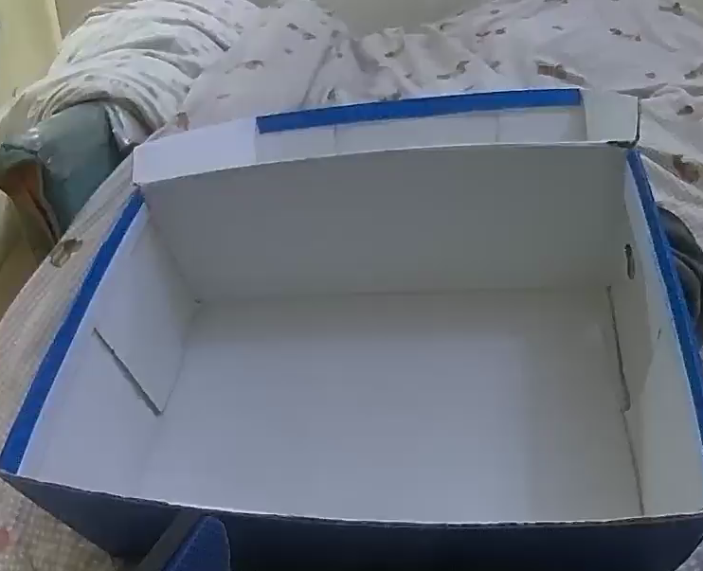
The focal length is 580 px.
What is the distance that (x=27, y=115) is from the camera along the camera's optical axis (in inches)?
30.70

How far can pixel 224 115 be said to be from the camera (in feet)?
2.81

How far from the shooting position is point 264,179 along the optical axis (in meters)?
0.38

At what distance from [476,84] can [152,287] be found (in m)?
0.85

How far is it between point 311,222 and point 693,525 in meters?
0.30

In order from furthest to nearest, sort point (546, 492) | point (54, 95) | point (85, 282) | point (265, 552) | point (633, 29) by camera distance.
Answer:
point (633, 29), point (54, 95), point (85, 282), point (546, 492), point (265, 552)

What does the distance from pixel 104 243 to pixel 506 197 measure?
26.1 centimetres

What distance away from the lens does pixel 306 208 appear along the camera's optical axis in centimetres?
39.0

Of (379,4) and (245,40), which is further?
(379,4)

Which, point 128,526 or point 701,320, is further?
point 701,320

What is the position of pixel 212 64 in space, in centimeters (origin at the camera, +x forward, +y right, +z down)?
(104.3, -27.8, -42.0)

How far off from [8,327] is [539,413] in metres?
0.50

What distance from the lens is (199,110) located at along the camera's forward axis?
0.84m

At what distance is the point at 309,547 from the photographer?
226 mm

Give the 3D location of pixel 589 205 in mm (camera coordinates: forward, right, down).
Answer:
(345, 148, -54)

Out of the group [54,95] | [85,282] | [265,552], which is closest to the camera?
[265,552]

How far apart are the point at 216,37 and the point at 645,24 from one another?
972mm

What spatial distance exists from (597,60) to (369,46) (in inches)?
21.70

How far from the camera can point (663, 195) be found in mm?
591

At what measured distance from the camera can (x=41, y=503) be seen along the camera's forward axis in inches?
10.56

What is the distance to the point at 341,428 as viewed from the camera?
360 mm

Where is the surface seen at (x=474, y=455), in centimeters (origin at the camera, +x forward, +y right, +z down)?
(32.4, 7.0, 9.9)
